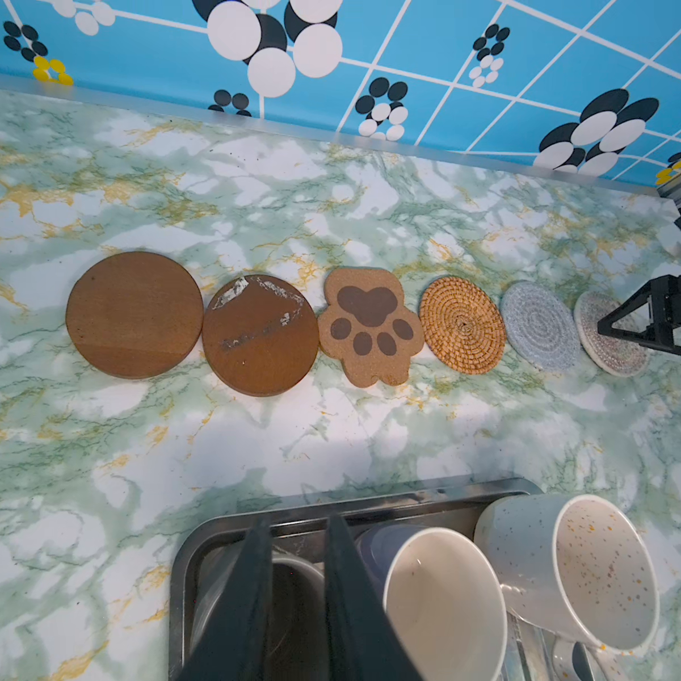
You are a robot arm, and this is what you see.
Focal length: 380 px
### Teleop here, how wide is the round brown wooden disc at <134, 315> so I can set the jaws, in inches? Digits only.
4.4

